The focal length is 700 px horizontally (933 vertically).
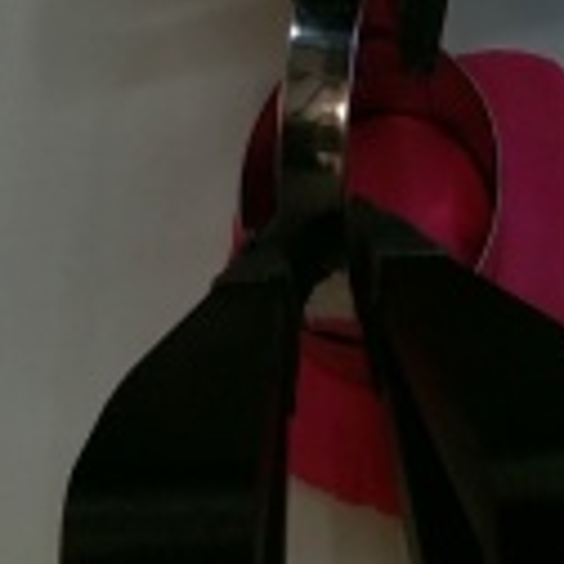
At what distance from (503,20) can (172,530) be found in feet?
0.408

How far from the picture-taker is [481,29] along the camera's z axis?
160mm

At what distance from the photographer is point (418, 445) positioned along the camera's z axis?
0.117 meters

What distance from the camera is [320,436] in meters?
0.159

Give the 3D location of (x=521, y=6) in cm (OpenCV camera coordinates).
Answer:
(5.6, -4.8, 15.8)

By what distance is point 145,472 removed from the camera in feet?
0.248

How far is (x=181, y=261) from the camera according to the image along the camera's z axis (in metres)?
0.167

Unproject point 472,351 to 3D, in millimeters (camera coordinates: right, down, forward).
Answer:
(25, 7, 92)

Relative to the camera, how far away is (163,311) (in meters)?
0.166

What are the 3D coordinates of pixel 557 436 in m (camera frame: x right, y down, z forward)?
(0.029, 0.012, 0.075)

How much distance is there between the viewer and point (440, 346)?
0.313 feet

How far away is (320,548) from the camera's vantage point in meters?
0.158

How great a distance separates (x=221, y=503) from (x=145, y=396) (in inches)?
0.74

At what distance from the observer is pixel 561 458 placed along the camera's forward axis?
0.073m
